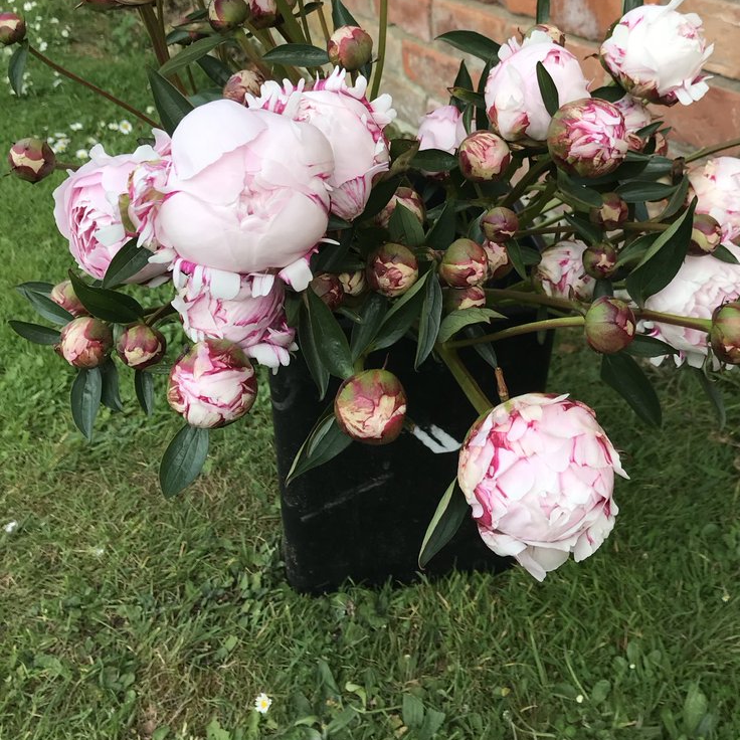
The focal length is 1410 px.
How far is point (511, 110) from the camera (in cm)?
107.3
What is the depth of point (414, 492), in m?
1.426
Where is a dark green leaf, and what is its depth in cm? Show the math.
Pixel: (183, 458)
Endpoints: (164, 498), (199, 427)
Size in pixels = sqrt((199 - 164)^2 + (498 - 427)^2) = 79 px
Physical size: about 6.0 cm
Depth = focal length * physical size / size in pixels = 1410 * 6.0 / 79 = 107.1 cm
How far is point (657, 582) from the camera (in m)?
1.478
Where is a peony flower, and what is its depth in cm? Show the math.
Pixel: (243, 192)
Endpoints: (174, 149), (321, 238)
Size in pixels = sqrt((321 - 174)^2 + (238 - 149)^2) = 172 px
Physical size: about 11.2 cm
Depth = focal length * physical size / size in pixels = 1410 * 11.2 / 172 = 91.8 cm
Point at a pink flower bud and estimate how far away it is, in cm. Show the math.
Pixel: (212, 384)
Endpoints: (179, 413), (245, 355)
Size in pixels = sqrt((245 - 179)^2 + (413 - 355)^2) = 88 px
Physical size: about 6.4 cm
Depth = focal length * physical size / size in pixels = 1410 * 6.4 / 88 = 102.5 cm
